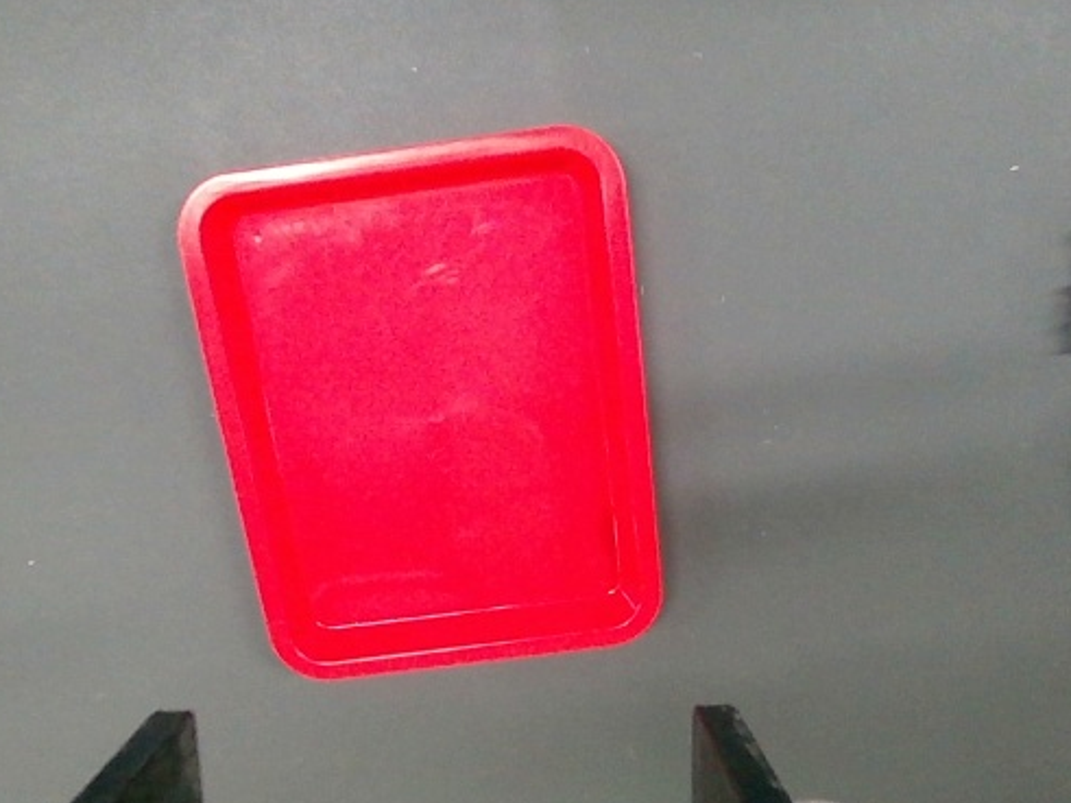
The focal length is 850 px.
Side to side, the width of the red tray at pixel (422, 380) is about 0.269 m.
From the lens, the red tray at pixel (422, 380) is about 0.548 m away.
